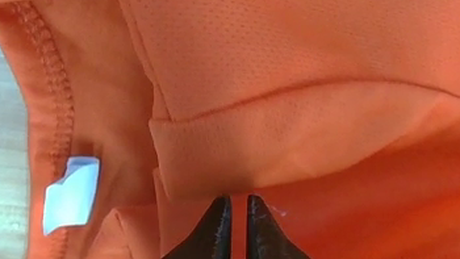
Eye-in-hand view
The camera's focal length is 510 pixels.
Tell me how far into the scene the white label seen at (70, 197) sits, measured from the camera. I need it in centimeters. 15.9 centimeters.
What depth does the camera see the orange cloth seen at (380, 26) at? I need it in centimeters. 15.2 centimeters.
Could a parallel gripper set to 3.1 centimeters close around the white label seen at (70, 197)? Yep.
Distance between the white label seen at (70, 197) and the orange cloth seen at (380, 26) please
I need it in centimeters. 10.8 centimeters.
